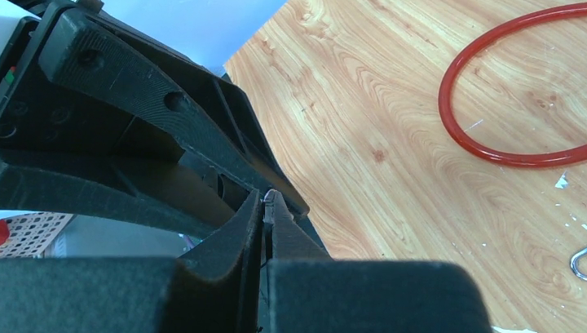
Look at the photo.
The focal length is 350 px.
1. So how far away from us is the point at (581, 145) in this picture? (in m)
0.32 m
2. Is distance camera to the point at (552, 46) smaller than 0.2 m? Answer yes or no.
No
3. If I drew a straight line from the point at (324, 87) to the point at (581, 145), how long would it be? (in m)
0.29 m
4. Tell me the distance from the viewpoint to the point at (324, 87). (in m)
0.50 m
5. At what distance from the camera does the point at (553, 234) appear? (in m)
0.31 m
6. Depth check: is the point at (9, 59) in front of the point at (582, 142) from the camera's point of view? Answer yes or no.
Yes
